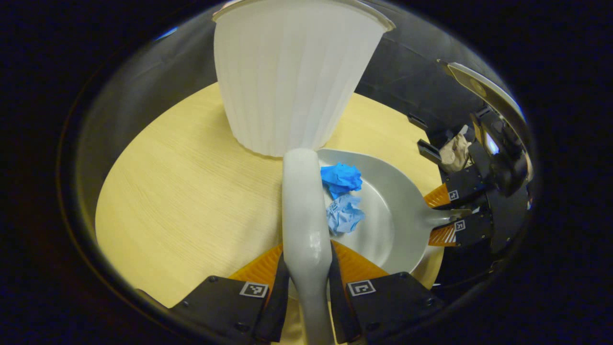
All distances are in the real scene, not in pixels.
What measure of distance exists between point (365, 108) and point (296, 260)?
1.430 feet

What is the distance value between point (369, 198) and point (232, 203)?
187mm

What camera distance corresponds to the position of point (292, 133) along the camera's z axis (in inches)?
6.88

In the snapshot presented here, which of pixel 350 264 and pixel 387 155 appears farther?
pixel 387 155

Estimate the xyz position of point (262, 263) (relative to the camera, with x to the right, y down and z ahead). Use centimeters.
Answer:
(-3.4, 7.7, 9.6)

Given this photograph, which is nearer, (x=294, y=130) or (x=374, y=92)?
(x=294, y=130)

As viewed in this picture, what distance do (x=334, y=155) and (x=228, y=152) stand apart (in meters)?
0.157

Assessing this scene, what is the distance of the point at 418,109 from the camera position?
2.025ft

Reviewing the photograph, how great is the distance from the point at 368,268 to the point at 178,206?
0.219 m

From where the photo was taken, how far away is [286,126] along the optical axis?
162mm

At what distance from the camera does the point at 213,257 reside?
5.07 inches

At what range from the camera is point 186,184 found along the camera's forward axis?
161 mm

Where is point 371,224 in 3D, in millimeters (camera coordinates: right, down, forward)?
(90, 77, 187)

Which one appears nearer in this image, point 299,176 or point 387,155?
point 299,176

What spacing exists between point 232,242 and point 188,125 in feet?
0.819

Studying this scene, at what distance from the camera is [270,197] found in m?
0.186

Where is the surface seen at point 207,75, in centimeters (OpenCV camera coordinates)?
(-29.1, -33.2, 28.5)

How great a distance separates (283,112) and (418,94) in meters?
0.851

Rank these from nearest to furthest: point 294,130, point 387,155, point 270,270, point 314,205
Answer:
point 270,270 → point 314,205 → point 294,130 → point 387,155

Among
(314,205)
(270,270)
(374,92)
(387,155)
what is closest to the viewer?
(270,270)

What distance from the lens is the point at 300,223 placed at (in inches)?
4.47

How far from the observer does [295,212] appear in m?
0.119

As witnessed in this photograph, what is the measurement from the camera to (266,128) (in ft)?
0.538
